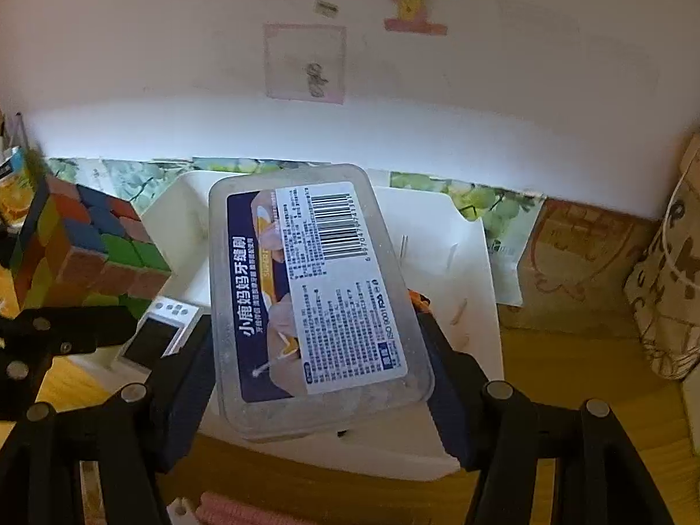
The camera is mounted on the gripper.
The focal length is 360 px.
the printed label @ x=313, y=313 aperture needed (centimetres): 4.5
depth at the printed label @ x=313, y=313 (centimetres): 9.9
